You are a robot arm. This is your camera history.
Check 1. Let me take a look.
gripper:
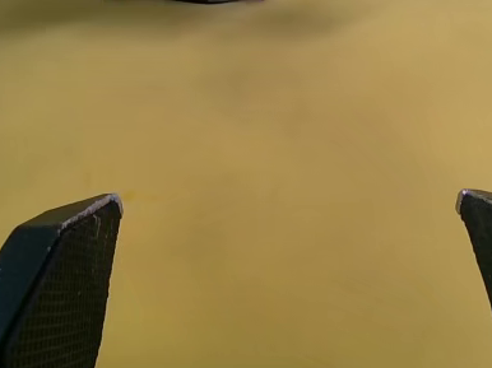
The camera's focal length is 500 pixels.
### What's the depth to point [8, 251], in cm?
7.1 centimeters.

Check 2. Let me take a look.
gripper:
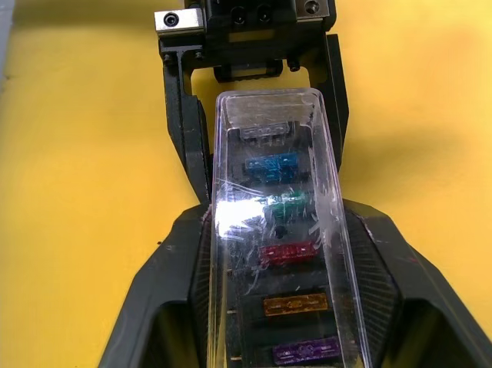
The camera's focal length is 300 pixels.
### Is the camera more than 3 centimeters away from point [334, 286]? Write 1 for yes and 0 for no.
1

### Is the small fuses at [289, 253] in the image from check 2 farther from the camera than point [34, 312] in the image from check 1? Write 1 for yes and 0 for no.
1

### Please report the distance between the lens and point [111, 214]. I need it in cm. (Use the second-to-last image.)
10.2 centimeters.

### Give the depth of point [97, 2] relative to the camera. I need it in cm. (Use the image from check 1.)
26.5 centimeters.

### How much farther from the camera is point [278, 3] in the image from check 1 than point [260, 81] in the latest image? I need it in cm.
11.0 centimeters.

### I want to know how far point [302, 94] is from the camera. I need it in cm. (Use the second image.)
10.5 centimeters.

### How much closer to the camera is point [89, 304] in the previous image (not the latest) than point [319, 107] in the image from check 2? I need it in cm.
2.0 centimeters.

